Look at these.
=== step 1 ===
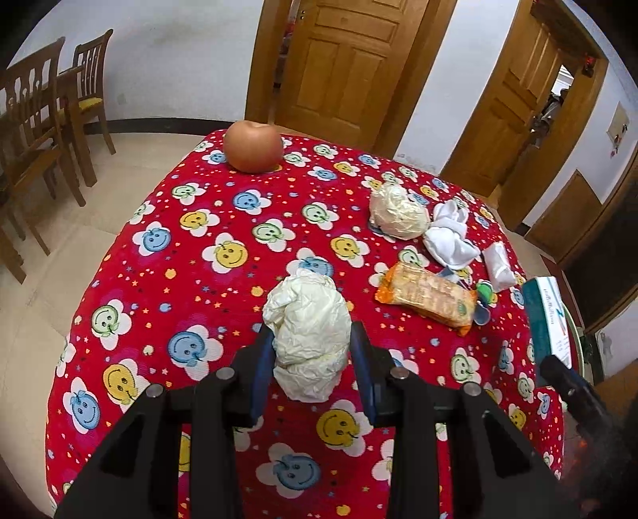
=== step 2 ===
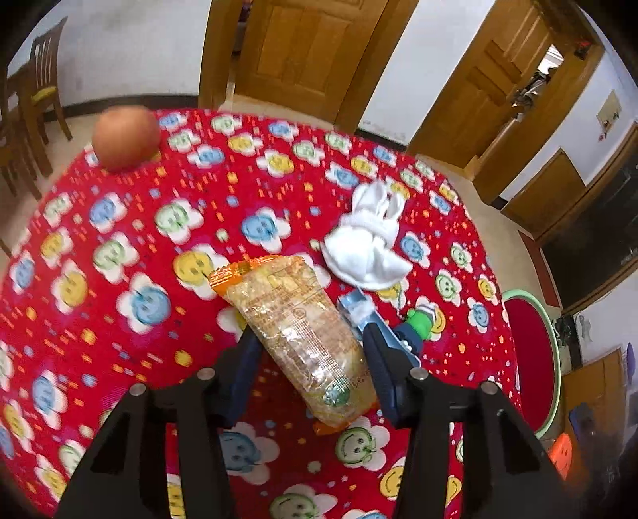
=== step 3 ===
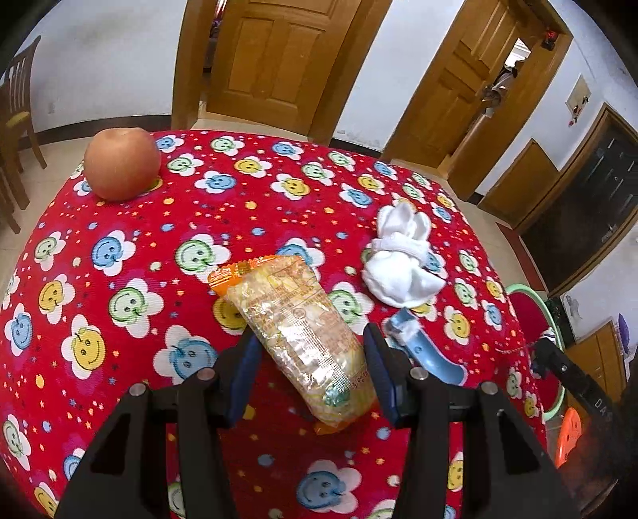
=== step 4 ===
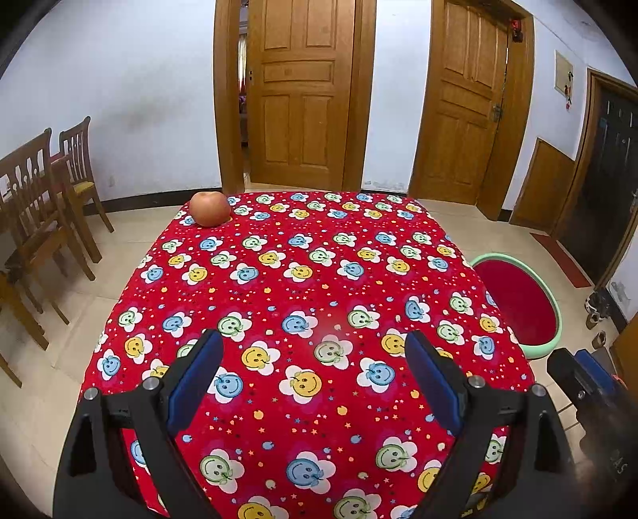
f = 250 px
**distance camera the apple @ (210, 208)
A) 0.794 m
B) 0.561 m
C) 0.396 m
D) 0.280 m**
C) 0.396 m

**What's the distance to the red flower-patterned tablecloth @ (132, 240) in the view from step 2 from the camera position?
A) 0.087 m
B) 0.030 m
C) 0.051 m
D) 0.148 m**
D) 0.148 m

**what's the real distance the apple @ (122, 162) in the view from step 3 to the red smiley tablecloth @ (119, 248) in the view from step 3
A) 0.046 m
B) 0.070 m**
B) 0.070 m

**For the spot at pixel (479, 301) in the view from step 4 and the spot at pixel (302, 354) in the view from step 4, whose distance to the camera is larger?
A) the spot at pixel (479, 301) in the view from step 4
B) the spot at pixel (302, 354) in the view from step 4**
A) the spot at pixel (479, 301) in the view from step 4

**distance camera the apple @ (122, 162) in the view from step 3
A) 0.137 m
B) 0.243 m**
A) 0.137 m

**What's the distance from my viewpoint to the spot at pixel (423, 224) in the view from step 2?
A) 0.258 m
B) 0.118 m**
A) 0.258 m

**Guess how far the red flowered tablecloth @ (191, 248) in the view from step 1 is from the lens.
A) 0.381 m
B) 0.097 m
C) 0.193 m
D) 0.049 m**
C) 0.193 m

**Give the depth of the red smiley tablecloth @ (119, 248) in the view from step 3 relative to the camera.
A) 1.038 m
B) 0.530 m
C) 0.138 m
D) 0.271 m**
C) 0.138 m

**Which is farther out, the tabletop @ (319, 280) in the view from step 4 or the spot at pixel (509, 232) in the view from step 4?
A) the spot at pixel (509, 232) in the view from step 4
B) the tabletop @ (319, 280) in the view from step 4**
A) the spot at pixel (509, 232) in the view from step 4

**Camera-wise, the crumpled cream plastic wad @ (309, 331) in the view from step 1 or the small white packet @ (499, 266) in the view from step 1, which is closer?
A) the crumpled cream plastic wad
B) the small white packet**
A) the crumpled cream plastic wad

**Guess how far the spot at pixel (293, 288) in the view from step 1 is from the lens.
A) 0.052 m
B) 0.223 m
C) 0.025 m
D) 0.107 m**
D) 0.107 m

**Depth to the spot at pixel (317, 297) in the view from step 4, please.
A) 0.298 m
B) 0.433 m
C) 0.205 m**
A) 0.298 m

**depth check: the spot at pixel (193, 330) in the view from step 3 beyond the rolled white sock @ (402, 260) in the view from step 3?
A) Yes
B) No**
B) No

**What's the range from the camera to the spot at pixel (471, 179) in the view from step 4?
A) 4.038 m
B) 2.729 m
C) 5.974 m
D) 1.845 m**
D) 1.845 m

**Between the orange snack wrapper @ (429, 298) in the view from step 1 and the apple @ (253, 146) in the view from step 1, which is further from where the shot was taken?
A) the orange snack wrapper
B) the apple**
B) the apple

